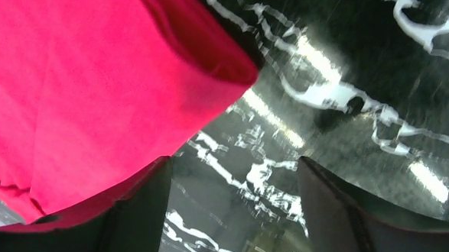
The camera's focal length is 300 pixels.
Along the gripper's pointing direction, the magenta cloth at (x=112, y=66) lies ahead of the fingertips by 63 mm.
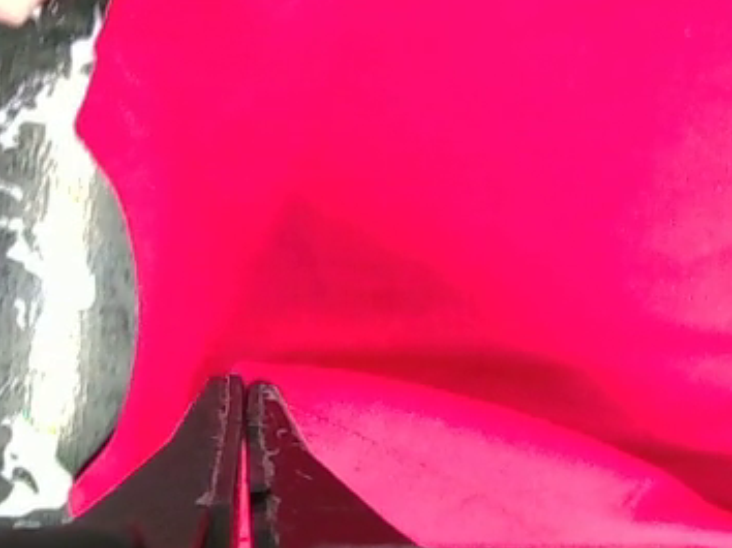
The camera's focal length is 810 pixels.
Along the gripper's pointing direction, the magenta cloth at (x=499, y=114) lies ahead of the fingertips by 117 mm.
